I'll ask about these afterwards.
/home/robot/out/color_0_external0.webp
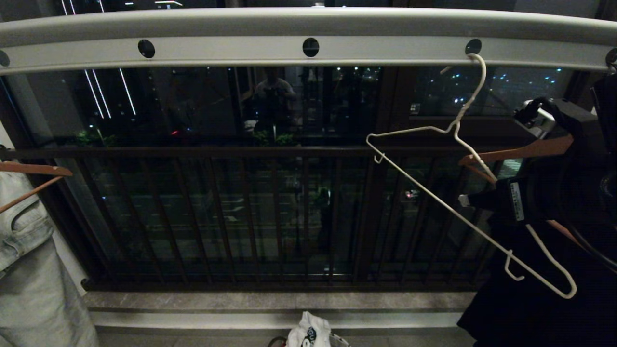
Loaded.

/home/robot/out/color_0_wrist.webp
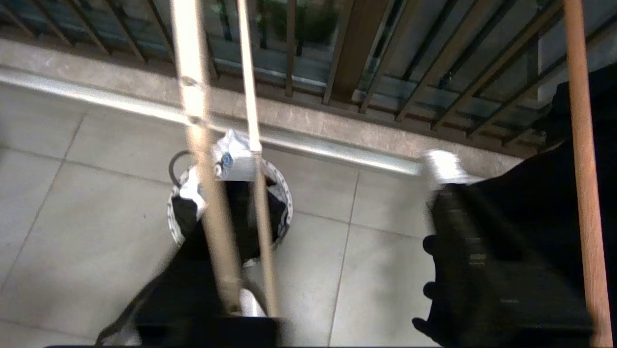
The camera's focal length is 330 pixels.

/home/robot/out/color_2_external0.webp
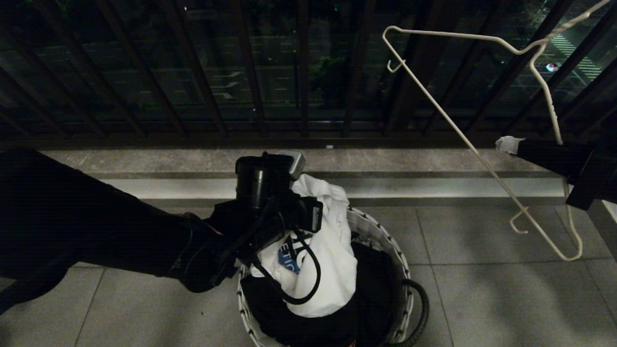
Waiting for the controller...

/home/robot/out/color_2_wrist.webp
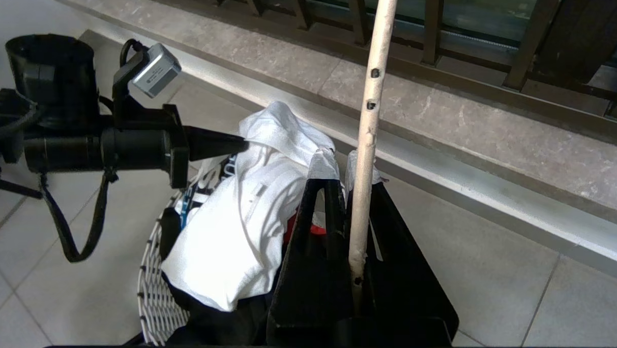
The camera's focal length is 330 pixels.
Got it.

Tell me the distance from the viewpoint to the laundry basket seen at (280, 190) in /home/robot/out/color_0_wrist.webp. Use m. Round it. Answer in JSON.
{"value_m": 1.1}
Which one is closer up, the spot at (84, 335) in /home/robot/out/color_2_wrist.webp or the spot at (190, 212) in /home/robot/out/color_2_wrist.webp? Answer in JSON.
{"value": "spot at (190, 212) in /home/robot/out/color_2_wrist.webp"}
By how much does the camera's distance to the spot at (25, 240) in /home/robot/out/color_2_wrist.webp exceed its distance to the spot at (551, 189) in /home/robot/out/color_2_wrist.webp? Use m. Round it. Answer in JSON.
{"value_m": 0.6}
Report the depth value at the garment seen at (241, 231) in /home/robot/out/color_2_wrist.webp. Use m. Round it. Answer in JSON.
{"value_m": 0.4}
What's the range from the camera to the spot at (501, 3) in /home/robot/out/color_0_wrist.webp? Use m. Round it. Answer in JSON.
{"value_m": 0.7}
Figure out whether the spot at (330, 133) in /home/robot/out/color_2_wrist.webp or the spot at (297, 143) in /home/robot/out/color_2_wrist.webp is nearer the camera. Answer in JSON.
{"value": "spot at (297, 143) in /home/robot/out/color_2_wrist.webp"}
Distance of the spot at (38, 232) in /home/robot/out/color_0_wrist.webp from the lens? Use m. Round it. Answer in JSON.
{"value_m": 1.3}
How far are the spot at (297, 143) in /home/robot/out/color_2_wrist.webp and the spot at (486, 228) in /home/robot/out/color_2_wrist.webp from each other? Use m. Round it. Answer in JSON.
{"value_m": 0.5}
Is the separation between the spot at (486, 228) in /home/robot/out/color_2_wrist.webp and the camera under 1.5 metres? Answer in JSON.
{"value": true}
